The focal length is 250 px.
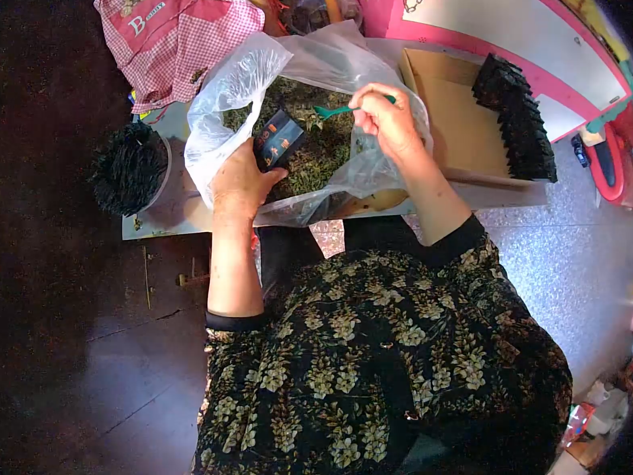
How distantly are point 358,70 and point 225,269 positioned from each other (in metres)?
0.364

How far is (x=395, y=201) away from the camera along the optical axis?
44.1 cm

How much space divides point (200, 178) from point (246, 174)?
70mm

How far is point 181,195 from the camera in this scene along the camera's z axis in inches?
17.63

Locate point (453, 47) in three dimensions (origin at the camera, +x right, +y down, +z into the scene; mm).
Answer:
(427, -560, 485)

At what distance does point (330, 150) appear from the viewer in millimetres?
407

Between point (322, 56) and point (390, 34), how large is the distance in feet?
0.980

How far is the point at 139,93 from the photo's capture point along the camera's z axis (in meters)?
0.420

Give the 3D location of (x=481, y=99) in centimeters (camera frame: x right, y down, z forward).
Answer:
(41.6, -33.3, 43.2)

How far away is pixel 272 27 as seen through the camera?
0.473 m

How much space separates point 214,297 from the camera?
29.1 centimetres

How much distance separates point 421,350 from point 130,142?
511 mm

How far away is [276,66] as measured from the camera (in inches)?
9.18

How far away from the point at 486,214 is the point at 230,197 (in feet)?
3.808

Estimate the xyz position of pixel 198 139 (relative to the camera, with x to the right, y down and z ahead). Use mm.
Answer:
(-146, -122, 264)

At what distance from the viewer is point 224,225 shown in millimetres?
277

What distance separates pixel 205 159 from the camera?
0.287 m

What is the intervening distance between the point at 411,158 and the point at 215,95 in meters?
0.243
